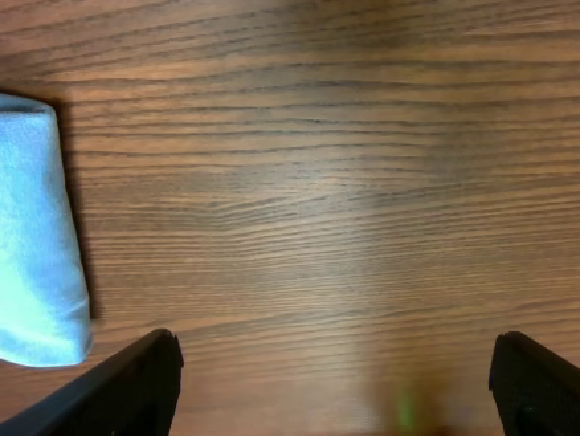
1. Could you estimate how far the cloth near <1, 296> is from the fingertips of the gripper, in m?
Around 0.207 metres.
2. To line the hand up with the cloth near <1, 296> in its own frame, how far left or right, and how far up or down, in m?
0.169 metres left / 0.064 metres down.
